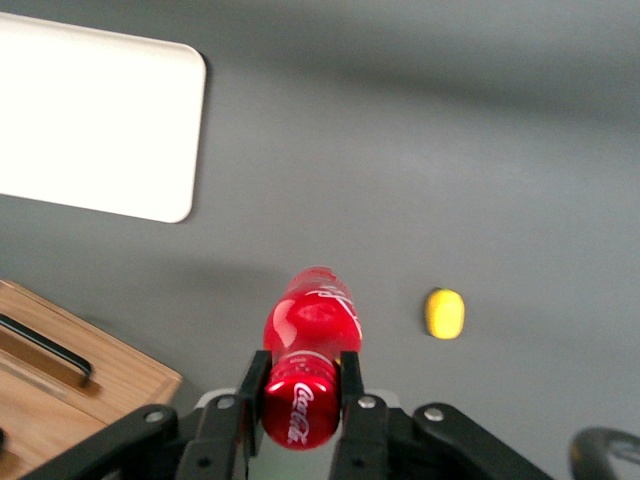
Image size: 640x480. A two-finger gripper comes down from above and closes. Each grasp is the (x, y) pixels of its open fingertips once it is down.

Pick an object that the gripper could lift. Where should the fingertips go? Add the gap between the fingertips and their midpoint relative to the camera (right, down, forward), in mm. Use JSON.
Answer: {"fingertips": [[419, 311], [464, 310]], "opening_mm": 70, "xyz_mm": [187, 113, 614]}

